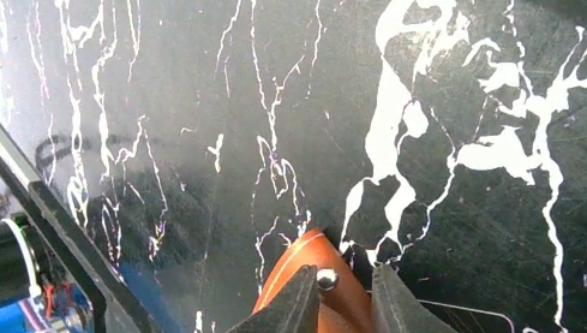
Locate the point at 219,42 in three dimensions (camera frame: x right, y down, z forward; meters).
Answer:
(-0.025, -0.041, 0.183)

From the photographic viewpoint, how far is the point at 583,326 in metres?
0.10

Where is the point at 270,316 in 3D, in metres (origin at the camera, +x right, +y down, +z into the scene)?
(-0.005, 0.032, 0.110)

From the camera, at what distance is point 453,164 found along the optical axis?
122 mm

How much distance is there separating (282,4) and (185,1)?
53 mm

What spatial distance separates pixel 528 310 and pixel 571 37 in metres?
0.06

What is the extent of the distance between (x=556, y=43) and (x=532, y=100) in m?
0.01

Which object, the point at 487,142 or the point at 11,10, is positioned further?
the point at 11,10

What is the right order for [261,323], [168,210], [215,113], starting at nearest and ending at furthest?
[261,323], [215,113], [168,210]

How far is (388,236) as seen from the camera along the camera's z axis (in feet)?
0.47

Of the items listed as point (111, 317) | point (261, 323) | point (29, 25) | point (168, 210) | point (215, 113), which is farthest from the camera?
point (111, 317)

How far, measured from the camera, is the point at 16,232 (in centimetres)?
39.7

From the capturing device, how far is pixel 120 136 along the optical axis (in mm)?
263

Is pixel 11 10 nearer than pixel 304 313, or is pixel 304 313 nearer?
pixel 304 313

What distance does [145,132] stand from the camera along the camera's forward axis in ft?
0.79

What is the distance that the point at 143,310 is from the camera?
1.065 ft

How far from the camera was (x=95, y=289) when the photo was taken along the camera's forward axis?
360 mm

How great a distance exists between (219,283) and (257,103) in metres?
0.09

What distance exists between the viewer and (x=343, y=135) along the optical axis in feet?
0.49

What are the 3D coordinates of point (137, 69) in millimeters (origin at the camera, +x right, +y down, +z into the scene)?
(-65, -41, 233)

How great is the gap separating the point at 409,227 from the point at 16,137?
352 mm

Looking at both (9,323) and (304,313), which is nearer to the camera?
(304,313)

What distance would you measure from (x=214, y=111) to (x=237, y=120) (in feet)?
0.05
